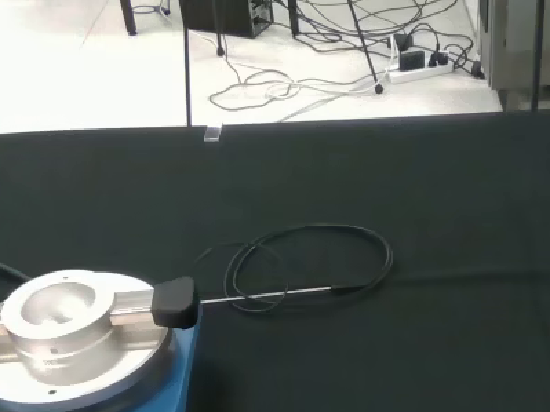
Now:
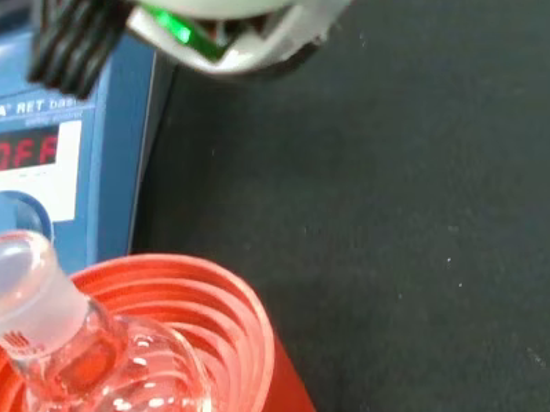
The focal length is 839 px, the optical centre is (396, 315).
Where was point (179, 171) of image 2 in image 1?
out of view
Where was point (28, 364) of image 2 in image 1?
out of view
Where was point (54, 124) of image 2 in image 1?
out of view
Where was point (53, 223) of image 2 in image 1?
out of view
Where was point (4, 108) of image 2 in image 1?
out of view
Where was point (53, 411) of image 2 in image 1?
out of view
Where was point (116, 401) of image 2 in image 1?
out of view
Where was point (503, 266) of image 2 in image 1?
out of view
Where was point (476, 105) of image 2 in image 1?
out of view
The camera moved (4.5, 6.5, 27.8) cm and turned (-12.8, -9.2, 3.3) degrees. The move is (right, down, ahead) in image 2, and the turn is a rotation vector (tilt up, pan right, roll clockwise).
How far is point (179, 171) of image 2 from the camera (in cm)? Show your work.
Match in image 1: out of view, so can't triangulate
Depth by eye ≈ 35.8 cm
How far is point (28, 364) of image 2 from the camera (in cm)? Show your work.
Match in image 1: out of view, so can't triangulate
Depth by eye ≈ 20.5 cm
